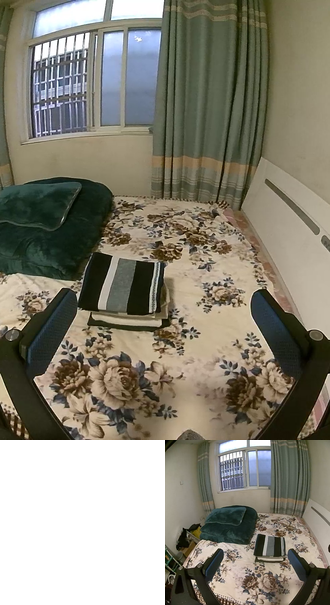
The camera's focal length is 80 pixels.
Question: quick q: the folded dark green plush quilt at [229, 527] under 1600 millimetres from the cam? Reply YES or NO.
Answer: YES

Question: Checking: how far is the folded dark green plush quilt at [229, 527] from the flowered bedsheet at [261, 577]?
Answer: 705 millimetres

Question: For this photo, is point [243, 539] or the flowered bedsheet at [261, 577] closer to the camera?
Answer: the flowered bedsheet at [261, 577]

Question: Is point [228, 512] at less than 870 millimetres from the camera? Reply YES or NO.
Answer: NO

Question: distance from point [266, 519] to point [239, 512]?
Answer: 506 millimetres

